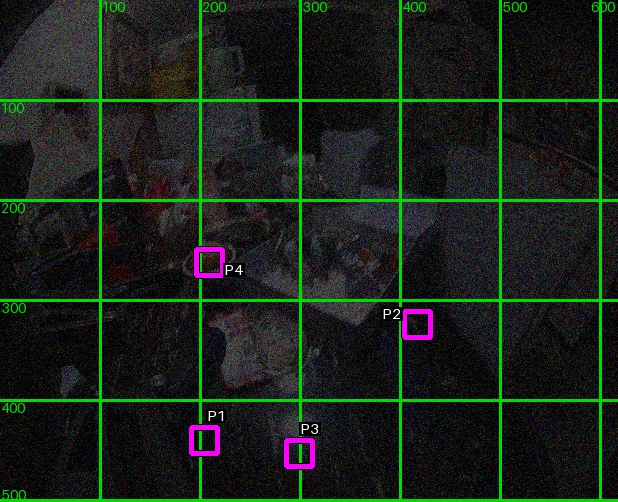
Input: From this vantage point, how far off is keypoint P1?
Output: about 18.0 cm
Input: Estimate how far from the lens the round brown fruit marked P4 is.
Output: about 36.4 cm
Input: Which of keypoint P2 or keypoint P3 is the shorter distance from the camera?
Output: keypoint P3
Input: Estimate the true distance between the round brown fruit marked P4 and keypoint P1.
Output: about 26.5 cm
